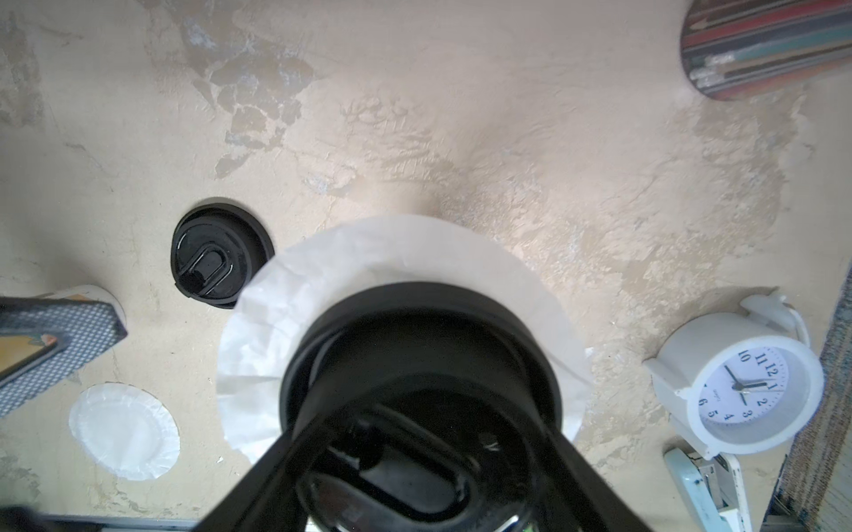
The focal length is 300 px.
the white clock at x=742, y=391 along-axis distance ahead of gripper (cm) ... 12
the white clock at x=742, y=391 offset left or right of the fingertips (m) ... 0.27 right
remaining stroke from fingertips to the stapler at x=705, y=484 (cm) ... 10
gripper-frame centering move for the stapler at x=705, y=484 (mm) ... 263 right; 208 down
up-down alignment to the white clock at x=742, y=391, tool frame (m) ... 0.12 down
